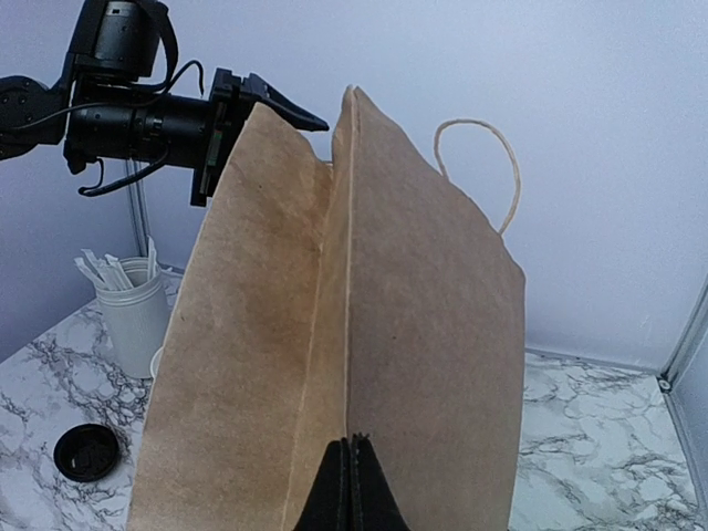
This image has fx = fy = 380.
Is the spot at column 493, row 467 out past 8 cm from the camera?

Yes

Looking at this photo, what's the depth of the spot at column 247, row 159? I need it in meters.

0.169

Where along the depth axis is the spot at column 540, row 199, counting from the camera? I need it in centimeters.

53.1

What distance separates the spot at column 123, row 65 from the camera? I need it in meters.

0.216

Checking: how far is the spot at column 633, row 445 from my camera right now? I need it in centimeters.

38.9

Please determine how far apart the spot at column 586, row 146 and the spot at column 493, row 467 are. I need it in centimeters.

50.0

